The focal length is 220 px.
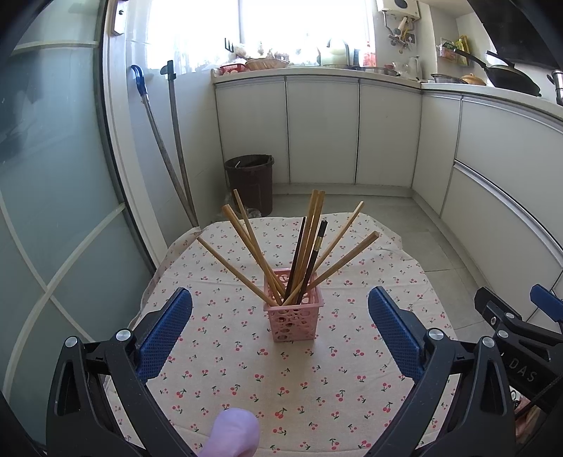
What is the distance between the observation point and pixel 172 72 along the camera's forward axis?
1.512ft

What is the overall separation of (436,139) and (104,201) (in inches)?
53.55

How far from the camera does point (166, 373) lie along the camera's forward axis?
257 millimetres

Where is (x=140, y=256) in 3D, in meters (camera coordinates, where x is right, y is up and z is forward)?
(-0.334, -0.063, 0.431)

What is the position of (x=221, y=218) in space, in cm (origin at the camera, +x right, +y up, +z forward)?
(-31.1, 5.7, 110.0)

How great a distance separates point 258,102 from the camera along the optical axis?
41.07 inches

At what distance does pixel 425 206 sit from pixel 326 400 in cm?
124.2

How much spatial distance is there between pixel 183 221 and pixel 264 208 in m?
0.46

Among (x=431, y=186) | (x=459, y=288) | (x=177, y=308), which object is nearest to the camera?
(x=177, y=308)

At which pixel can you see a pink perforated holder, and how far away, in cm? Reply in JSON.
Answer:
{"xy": [293, 318], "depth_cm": 27.6}

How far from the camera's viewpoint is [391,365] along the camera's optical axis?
0.26 metres

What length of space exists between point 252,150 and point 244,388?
1.19 metres

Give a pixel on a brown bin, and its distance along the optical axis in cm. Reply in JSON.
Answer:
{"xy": [252, 183], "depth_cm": 102.3}

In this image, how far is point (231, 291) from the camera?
41.4 centimetres

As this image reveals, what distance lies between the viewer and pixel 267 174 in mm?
1046

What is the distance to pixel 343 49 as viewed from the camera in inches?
43.32

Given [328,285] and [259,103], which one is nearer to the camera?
[328,285]

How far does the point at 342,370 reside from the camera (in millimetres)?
266

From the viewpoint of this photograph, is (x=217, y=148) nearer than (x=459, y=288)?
No

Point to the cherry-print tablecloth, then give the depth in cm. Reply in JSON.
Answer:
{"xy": [317, 383], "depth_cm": 25.3}
